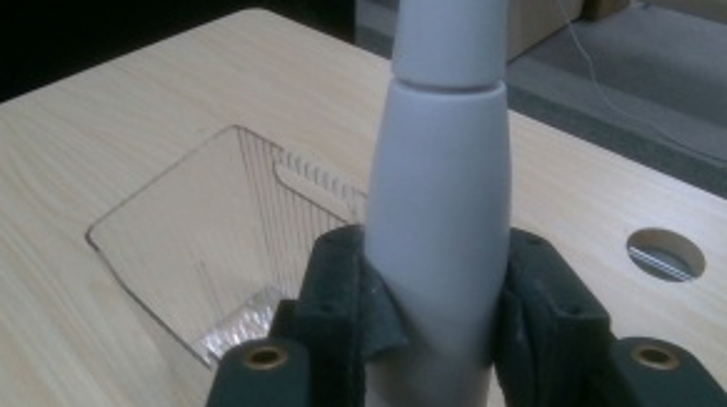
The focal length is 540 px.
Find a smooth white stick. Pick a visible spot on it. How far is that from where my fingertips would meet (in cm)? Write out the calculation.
Where the fingertips would meet: pixel (418, 273), depth: about 11.2 cm
Smooth white stick: pixel (438, 205), depth: about 8.3 cm
Forward = object depth - fingertip depth = 8.3 - 11.2 = -2.9 cm
Right of the fingertips: about 0.1 cm
Down from the fingertips: about -1.2 cm
Total distance = sqrt(forward^2 + right^2 + down^2) = sqrt((-2.9)^2 + 0.1^2 + (-1.2)^2) = 3.1 cm
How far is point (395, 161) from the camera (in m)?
0.08
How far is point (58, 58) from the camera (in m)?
0.77
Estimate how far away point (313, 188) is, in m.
0.26
